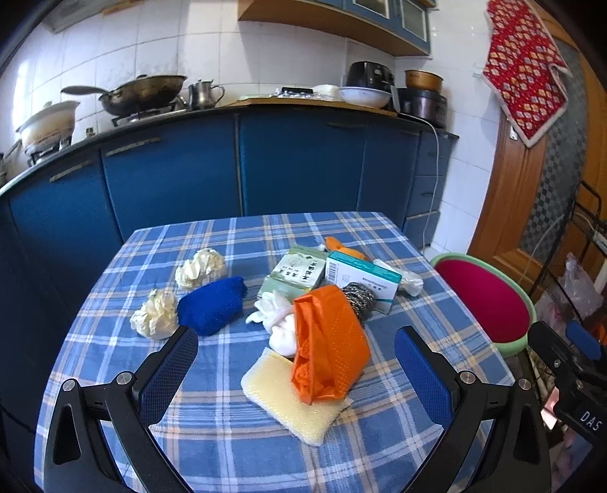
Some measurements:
Q1. Which one is farther, camera-wise: pixel [386, 306] or pixel [165, 129]?
A1. Pixel [165, 129].

Q2. Check: pixel [417, 379] nearer than 4 cm to camera? True or false?
A2. False.

Q3. Does pixel [213, 264] lie beyond 20 cm of the camera? True or false?
A3. True.

Q4. Can you measure pixel [386, 306] to pixel [280, 80]?
A4. 117.7 cm.

Q5. From the camera, how far is pixel [313, 183]?
A5. 75.3 cm.

Q6. How much further from the camera does pixel [280, 80] appear to be than pixel [355, 421]?
A6. 76.4 cm.

Q7. distance pixel [165, 129] and pixel [313, 183]
A7. 49.4 cm.

